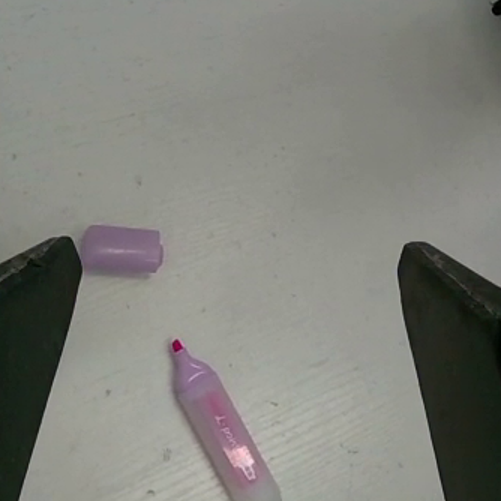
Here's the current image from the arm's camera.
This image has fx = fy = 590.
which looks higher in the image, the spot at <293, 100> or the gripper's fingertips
The spot at <293, 100>
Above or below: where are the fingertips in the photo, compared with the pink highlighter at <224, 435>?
Above
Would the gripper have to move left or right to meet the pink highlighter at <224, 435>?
Left
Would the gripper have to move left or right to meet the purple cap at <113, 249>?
Left
